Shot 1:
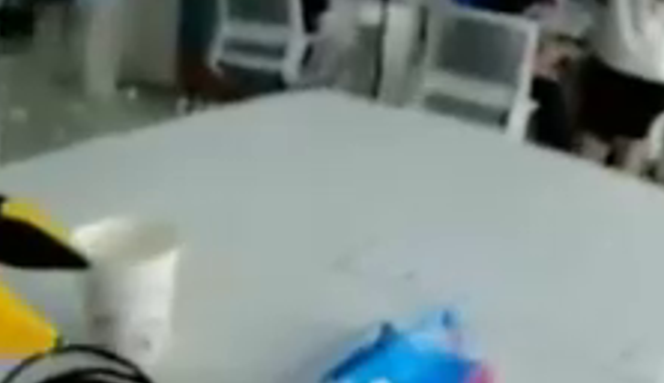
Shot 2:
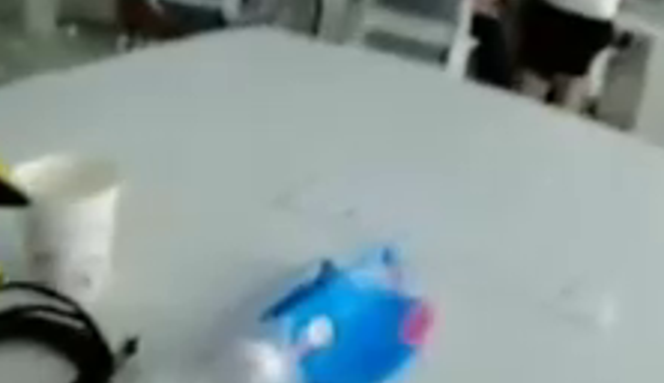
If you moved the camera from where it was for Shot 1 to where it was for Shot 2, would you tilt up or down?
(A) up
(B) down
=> B
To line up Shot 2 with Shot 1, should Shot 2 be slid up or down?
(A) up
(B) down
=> B
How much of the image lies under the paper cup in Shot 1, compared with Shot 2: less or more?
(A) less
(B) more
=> A
